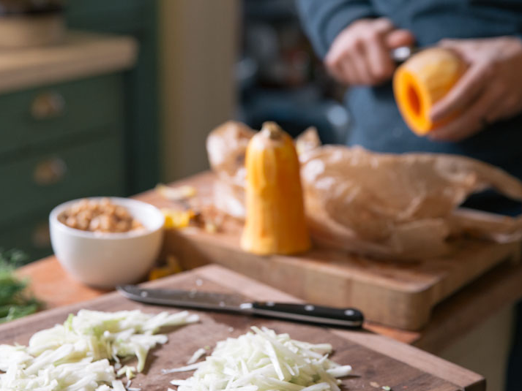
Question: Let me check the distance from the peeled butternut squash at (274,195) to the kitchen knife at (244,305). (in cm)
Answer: 15.1 cm.

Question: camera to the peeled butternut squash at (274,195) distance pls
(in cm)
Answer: 133.5 cm.

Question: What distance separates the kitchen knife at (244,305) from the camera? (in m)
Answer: 1.243 m.

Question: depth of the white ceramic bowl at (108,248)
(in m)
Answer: 1.320 m.

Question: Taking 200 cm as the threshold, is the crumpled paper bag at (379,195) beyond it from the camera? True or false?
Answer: False.

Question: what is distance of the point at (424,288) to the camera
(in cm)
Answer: 127.1 cm.

